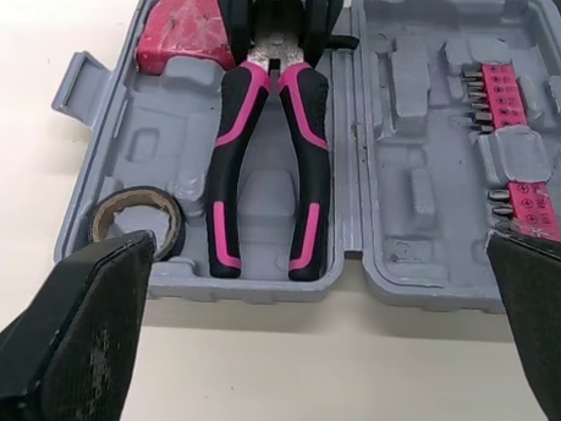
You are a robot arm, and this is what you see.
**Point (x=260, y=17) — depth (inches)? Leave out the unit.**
9.3

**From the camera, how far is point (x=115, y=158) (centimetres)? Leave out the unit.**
23.6

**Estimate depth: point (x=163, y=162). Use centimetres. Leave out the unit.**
23.5

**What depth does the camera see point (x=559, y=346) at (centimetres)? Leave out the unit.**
7.7

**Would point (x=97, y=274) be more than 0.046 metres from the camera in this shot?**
Yes.

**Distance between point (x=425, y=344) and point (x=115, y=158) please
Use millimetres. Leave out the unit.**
167

